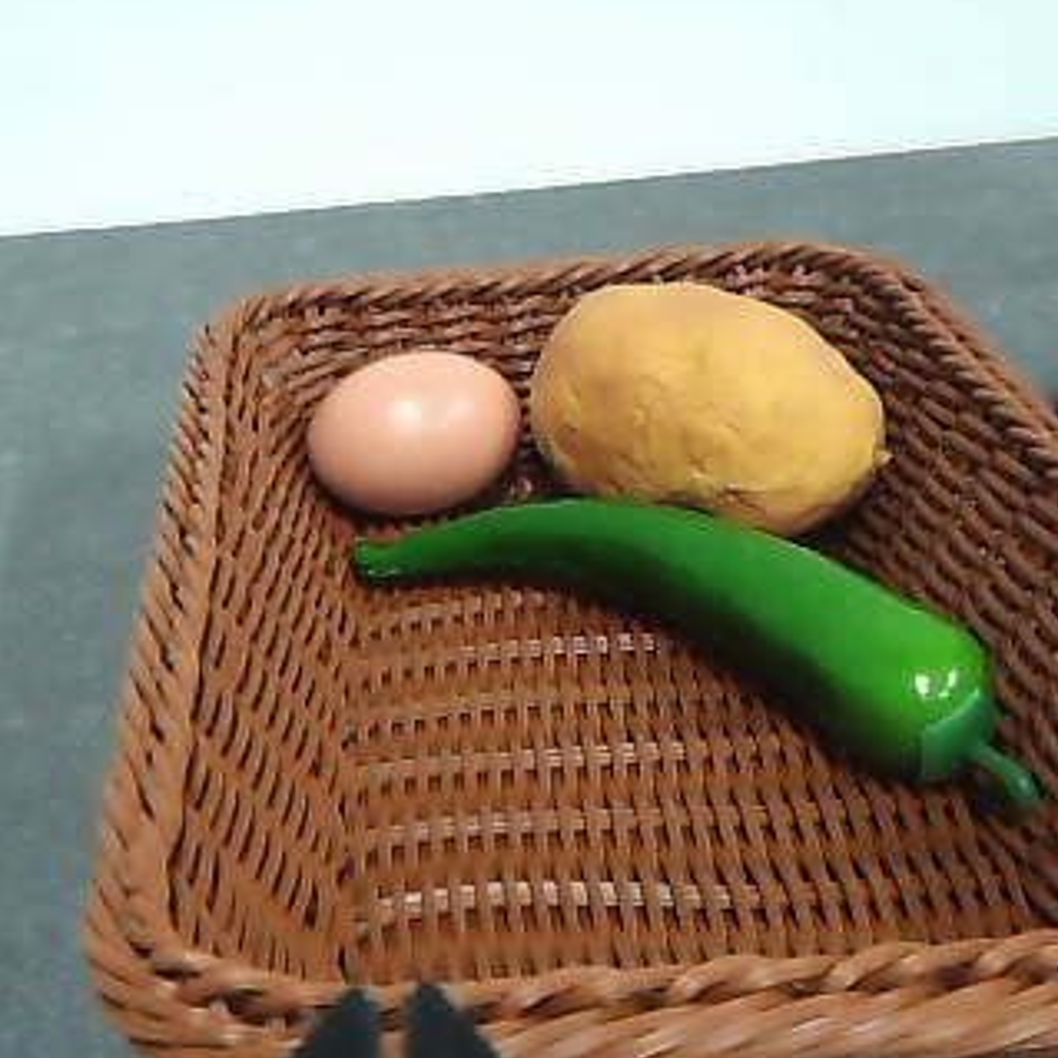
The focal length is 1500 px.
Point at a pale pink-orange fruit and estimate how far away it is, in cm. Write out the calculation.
Position in the image: (409, 429)
Opposite edges: (306, 436), (519, 436)
Span in the image = 519 − 306 = 213 px
Physical span ≈ 5.7 cm
Distance from the camera = focal length × physical span / span in the image = 1500 × 5.7 / 213 = 40.1 cm
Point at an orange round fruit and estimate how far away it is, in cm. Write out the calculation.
Position in the image: (708, 406)
Opposite edges: (536, 365), (886, 440)
Span in the image = √((886 − 536)² + (440 − 365)²) = 358 px
Physical span ≈ 9.0 cm
Distance from the camera = focal length × physical span / span in the image = 1500 × 9.0 / 358 = 37.7 cm
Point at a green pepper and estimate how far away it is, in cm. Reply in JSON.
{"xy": [734, 611], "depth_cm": 32.5}
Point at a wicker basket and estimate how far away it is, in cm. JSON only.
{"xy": [306, 870], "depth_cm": 28.6}
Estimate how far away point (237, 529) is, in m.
0.331
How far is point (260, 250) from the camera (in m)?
0.662
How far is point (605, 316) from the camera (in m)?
0.387
